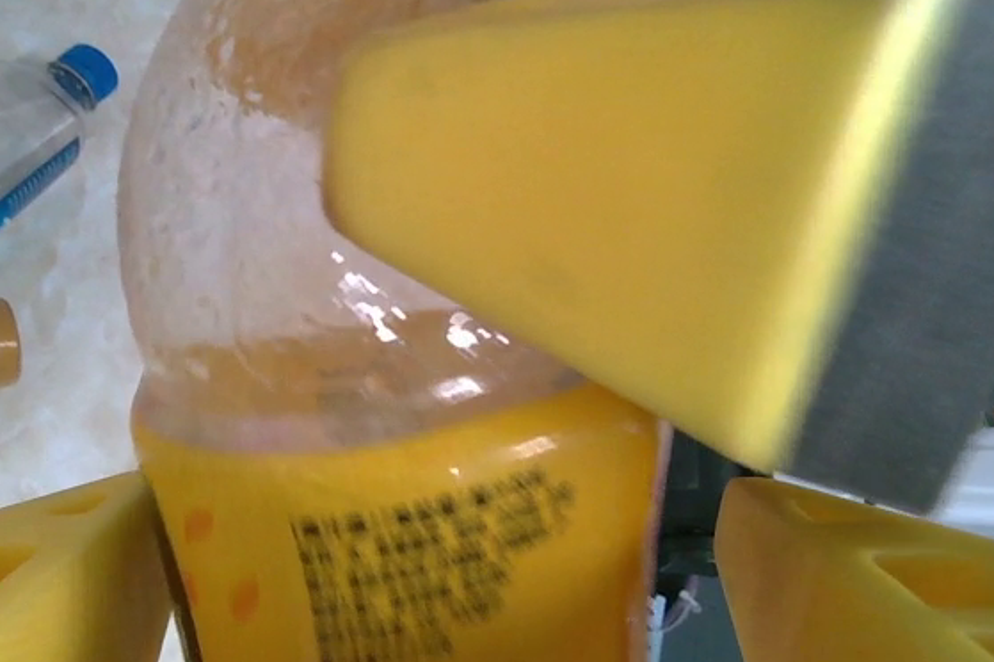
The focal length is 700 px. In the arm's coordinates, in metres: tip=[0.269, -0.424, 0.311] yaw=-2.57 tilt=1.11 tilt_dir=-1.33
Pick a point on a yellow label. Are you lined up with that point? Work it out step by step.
Yellow label: pixel (480, 545)
Going straight down, the gripper lands at: (452, 508)
Gap right in the picture ≈ -0.015 m, ignoring height (the point only appears right of the landing spot because of the viewpoint)
Gap up in the picture ≈ -0.010 m
Picture right, in the arm's axes = (cos(yaw), sin(yaw)) = (cos(-2.57), sin(-2.57)) = (-0.841, -0.541)
Picture up, in the arm's axes = (-sin(yaw), cos(yaw)) = (0.541, -0.841)
Move = gap right × picture right + gap up × picture up = -0.015 × (-0.841, -0.541) + (-0.010) × (0.541, -0.841) = (0.007, 0.017) m
New position = tip + move = (0.269, -0.424) + (0.007, 0.017) = (0.276, -0.407) m
Length of the move = √(0.007² + 0.017²) = 0.018 m
Lined up (within 0.02 m)? 0.018 < 0.02, so yes
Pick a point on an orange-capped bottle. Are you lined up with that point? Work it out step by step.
Orange-capped bottle: pixel (397, 492)
Going straight down, the gripper lands at: (452, 508)
Gap right in the picture ≈ -0.023 m
Gap up in the picture ≈ -0.006 m, ignoring height (the point only appears above the landing spot because of the viewpoint)
Picture right, in the arm's axes = (cos(yaw), sin(yaw)) = (cos(-2.57), sin(-2.57)) = (-0.841, -0.541)
Picture up, in the arm's axes = (-sin(yaw), cos(yaw)) = (0.541, -0.841)
Move = gap right × picture right + gap up × picture up = -0.023 × (-0.841, -0.541) + (-0.006) × (0.541, -0.841) = (0.016, 0.017) m
New position = tip + move = (0.269, -0.424) + (0.016, 0.017) = (0.285, -0.407) m
Length of the move = √(0.016² + 0.017²) = 0.023 m
Lined up (within 0.02 m)? 0.023 ≥ 0.02, so no
